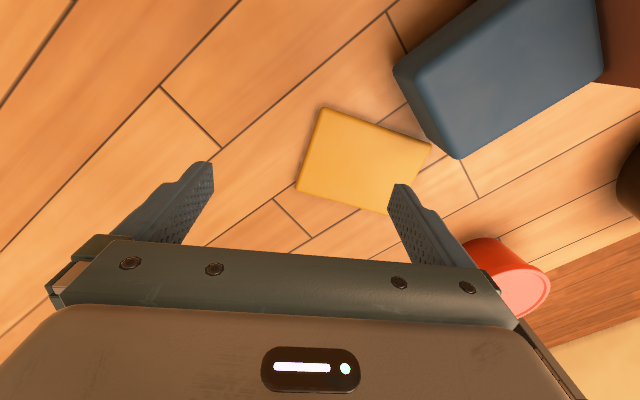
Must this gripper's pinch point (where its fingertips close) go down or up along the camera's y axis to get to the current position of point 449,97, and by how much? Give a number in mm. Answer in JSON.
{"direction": "up", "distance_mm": 69}

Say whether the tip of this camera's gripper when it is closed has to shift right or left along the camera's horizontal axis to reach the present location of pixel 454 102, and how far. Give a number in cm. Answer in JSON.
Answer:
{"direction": "right", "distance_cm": 11.2}

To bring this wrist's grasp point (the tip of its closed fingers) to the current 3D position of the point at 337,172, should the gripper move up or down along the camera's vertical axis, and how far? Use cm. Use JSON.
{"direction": "up", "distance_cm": 2.3}

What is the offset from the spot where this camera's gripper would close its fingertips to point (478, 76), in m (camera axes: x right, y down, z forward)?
(0.125, -0.082, 0.026)

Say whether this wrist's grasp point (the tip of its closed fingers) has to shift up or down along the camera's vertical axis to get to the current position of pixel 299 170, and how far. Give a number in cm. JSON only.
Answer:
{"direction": "up", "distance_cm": 2.6}

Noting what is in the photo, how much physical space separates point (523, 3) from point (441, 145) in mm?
105

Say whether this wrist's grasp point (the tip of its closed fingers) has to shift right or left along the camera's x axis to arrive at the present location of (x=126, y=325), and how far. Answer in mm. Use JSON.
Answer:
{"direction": "left", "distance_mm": 29}

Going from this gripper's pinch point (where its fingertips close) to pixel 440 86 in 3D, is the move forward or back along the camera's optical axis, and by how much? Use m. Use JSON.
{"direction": "forward", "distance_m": 0.029}

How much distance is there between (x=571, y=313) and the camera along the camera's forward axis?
2.00m

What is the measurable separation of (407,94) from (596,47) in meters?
0.13

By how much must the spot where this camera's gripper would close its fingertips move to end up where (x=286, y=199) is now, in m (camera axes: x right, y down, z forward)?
(-0.032, 0.007, 0.155)

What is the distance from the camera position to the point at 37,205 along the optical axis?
0.31 meters

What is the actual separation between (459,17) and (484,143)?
0.347 feet

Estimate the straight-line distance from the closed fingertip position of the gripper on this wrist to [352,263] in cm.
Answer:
9.2

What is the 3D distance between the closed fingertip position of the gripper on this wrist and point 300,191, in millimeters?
141

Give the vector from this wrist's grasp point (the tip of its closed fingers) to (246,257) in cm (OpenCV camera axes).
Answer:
(-1.1, 2.4, -9.0)

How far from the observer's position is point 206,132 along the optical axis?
0.27 meters

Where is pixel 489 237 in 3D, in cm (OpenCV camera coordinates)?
(23.6, 5.2, 36.2)

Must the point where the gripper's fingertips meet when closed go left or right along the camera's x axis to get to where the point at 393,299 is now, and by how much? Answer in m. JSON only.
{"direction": "right", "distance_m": 0.029}

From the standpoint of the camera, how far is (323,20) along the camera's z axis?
0.23m
